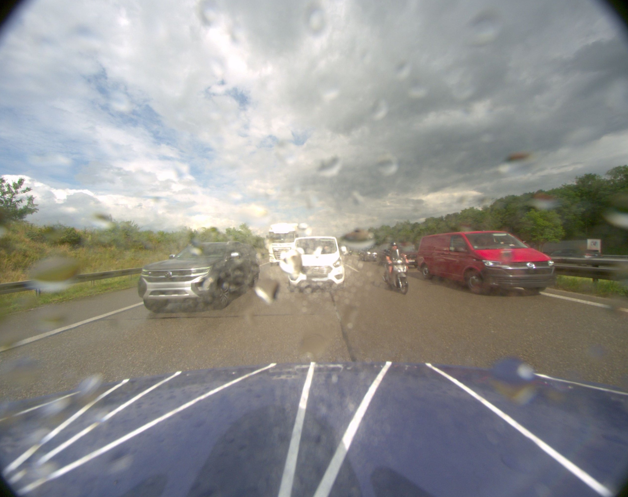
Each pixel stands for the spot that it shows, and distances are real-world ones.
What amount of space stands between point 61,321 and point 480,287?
11.1m

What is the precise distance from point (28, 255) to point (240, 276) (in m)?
14.2

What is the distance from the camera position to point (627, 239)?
55350mm

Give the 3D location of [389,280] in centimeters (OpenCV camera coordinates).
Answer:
(269, 114, 795)

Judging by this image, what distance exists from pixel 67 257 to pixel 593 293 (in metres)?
24.9

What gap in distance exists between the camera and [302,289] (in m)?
7.39

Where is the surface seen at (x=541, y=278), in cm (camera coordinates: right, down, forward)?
(574, 75, 565)

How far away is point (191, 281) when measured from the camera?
5.09 meters

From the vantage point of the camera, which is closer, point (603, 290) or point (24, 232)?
point (603, 290)

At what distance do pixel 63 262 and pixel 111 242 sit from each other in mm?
6148

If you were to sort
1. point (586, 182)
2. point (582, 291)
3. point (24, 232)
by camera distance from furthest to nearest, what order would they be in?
point (586, 182) > point (24, 232) > point (582, 291)

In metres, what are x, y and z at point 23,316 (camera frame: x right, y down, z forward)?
(-8.15, 1.90, 6.27)

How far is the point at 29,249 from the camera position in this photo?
13.0m

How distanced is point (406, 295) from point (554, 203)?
78.1 meters

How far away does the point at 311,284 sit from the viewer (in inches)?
290

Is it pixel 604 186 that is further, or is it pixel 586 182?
pixel 586 182

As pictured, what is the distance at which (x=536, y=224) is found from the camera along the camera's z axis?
131 feet

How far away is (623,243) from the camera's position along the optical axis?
5462 centimetres

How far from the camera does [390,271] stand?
305 inches

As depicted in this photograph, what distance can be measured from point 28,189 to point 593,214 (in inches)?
4854

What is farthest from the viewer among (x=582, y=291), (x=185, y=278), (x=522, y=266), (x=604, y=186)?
(x=604, y=186)

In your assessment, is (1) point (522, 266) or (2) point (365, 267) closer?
(1) point (522, 266)

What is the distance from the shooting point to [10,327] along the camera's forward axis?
5.20m
